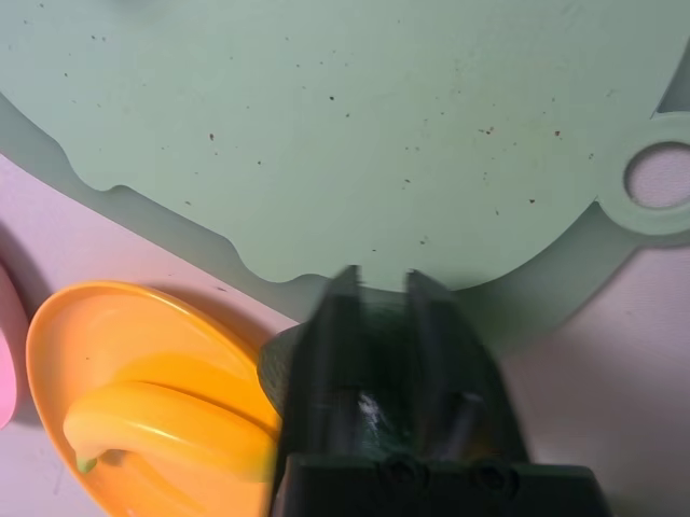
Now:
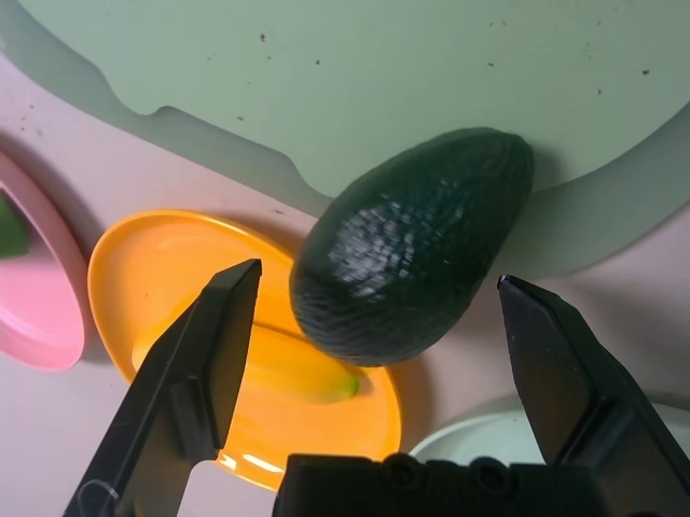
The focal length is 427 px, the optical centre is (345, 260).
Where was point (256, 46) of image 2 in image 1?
[204, 144]
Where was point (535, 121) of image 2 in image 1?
[444, 231]
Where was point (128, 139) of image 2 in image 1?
[82, 210]
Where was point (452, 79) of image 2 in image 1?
[373, 189]
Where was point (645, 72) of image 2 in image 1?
[531, 201]
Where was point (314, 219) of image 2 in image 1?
[252, 299]
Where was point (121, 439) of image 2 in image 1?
on the gripper
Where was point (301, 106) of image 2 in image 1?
[243, 198]
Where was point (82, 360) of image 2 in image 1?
[13, 421]
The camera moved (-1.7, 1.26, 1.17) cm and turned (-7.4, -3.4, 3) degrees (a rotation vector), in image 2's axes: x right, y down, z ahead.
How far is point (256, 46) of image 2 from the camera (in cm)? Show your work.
In image 1: (204, 144)
Lens distortion: small
Without the rotation = (204, 144) rotated by (7.4, 3.4, -3) degrees = (219, 92)
Disparity in y = 92 - 46 = 46 px
Pixels from centre = 92 - 260 = -168 px
Depth = (focal length · move down - pixels from centre · move ahead) / disparity = (427 · 1.26 - (-168) · 1.17) / 46 = (538.02 - (-196.56)) / 46 = 734.58 / 46 = 16.0 cm
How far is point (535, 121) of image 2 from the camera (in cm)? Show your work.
In image 1: (444, 231)
Lens distortion: small
Without the rotation = (444, 231) rotated by (7.4, 3.4, -3) degrees = (470, 168)
Disparity in x = 470 - 535 = -65 px
Pixels from centre = 470 - 345 = 125 px
Depth = (focal length · move right - pixels from centre · move ahead) / disparity = (427 · (-1.7) - 125 · 1.17) / (-65) = (-725.9 - 146.25) / (-65) = -872.15 / (-65) = 13.4 cm
